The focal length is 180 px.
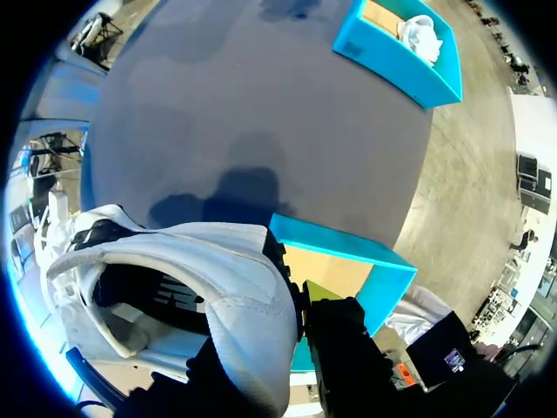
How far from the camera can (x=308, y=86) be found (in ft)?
1.030

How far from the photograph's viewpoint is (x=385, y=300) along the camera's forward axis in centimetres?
35.7

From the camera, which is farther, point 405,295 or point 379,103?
point 405,295

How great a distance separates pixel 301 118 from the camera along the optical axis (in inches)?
13.11

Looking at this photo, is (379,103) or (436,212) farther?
(436,212)

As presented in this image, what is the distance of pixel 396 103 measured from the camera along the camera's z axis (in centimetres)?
33.9

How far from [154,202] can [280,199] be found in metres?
0.294

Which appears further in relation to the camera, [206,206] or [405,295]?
[405,295]

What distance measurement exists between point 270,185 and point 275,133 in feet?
0.347

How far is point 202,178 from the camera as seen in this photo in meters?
0.340

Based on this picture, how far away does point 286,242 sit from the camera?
24.5cm

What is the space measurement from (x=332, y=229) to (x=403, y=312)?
97.4 centimetres

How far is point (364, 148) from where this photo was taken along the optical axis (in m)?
0.364

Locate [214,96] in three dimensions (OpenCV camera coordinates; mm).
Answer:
(-156, -242, 296)

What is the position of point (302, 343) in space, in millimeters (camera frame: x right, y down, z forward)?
(36, 395, 458)

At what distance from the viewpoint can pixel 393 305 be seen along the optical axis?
1.065ft

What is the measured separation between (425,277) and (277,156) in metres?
2.220

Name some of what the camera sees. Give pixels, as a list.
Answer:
- shoe (218, 278)
